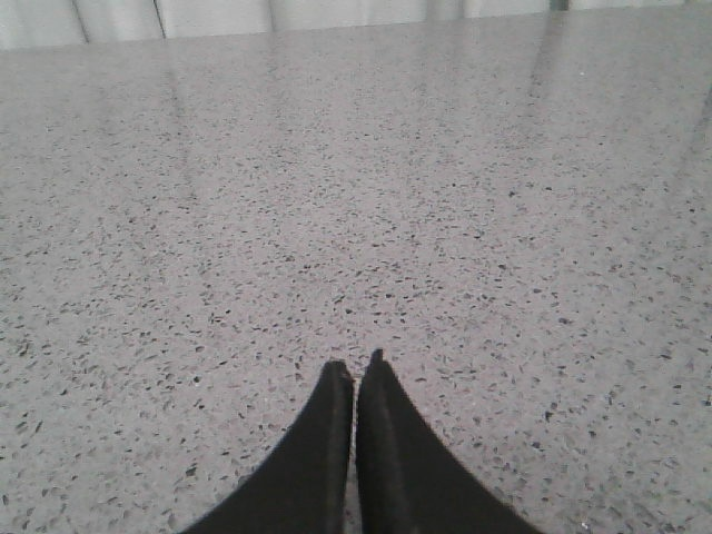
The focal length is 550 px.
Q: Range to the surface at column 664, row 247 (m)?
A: 0.228 m or so.
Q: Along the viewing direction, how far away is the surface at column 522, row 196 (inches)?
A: Its depth is about 10.6 in.
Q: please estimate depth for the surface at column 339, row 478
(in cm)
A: Looks like 7.2 cm.
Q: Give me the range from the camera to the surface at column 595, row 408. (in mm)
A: Maybe 165 mm.
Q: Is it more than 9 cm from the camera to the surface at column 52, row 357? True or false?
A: True.
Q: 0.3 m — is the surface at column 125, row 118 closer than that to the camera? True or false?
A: False.
